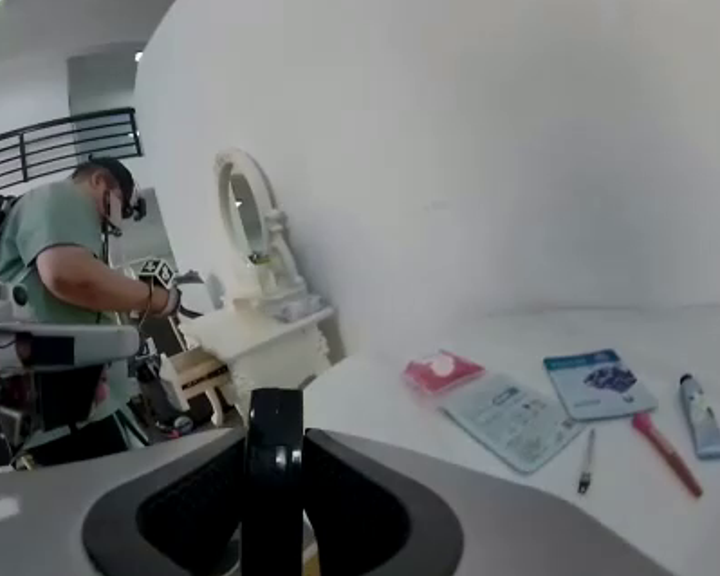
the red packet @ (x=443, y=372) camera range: 39.4 centimeters.
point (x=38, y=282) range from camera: 32.8 centimeters.
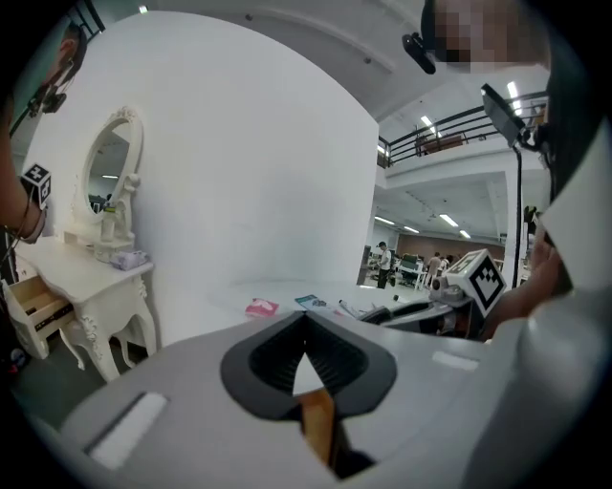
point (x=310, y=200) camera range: 78.6 centimeters.
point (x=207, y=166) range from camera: 59.0 centimeters.
